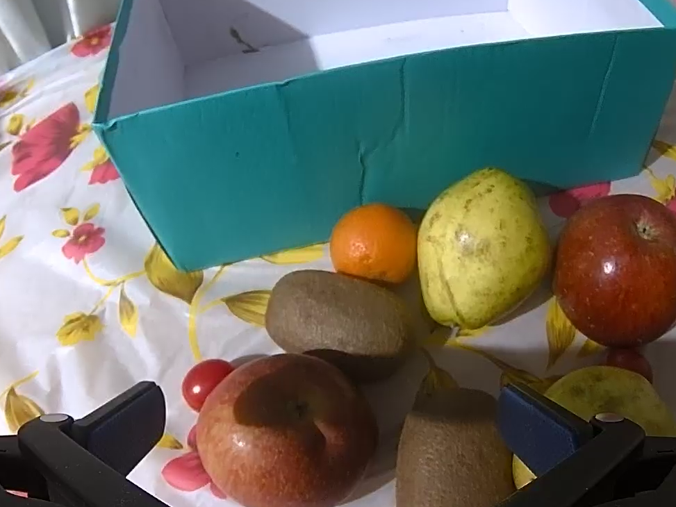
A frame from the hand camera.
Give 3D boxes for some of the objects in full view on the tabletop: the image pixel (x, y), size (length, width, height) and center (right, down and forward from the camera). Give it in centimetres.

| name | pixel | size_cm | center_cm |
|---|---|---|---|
| yellow-green pear | [483, 248] | [5.6, 5.1, 5.6] | [6.2, 0.5, 22.7] |

